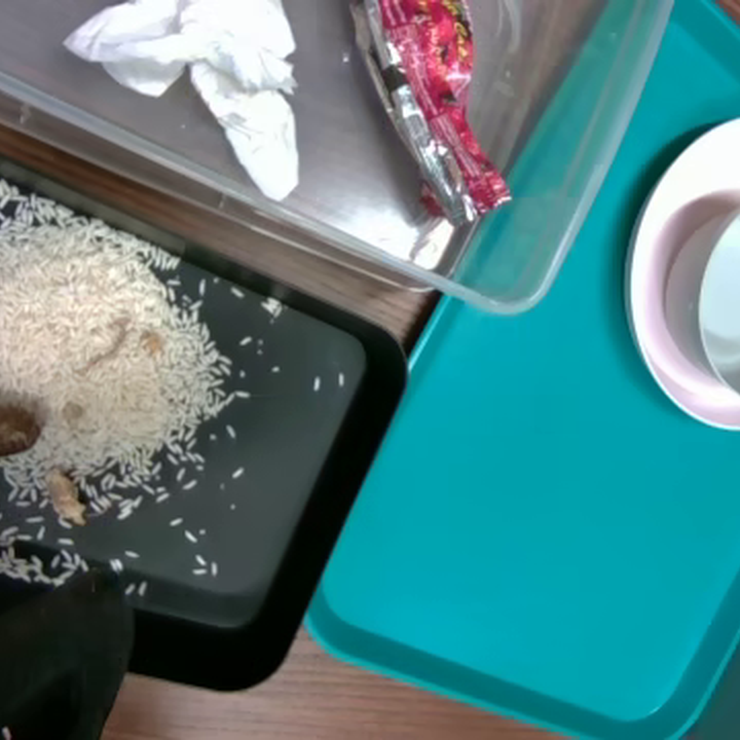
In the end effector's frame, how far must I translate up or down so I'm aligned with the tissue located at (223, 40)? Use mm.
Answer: Shift 75 mm up.
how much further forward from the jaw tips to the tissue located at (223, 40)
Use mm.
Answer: Close to 217 mm.
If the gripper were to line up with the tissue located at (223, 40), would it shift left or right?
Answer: Going by the photo, left.
